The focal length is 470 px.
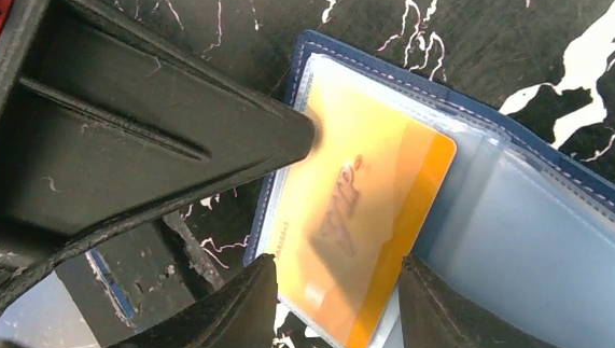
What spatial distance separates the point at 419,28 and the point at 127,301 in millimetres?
238

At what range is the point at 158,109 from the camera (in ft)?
0.43

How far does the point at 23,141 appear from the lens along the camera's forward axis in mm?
120

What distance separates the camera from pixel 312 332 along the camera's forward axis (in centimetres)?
19.4

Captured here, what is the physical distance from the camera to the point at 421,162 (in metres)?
0.14

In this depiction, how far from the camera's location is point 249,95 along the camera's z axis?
0.458 ft

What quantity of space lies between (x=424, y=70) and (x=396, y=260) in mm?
59

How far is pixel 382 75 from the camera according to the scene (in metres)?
0.15

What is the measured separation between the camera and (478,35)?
0.13m

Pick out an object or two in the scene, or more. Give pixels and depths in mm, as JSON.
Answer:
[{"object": "orange credit card", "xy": [391, 208], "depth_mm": 144}]

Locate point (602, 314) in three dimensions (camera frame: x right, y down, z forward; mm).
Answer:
(75, 35, 110)

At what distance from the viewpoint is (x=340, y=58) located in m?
0.15

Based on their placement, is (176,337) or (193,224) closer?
(176,337)

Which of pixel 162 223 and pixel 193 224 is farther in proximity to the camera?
pixel 162 223

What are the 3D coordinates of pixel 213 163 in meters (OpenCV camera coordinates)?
(-0.027, -0.003, 0.138)

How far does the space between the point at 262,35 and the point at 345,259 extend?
8.8cm

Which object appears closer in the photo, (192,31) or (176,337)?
(176,337)

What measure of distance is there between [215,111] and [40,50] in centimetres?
4.4
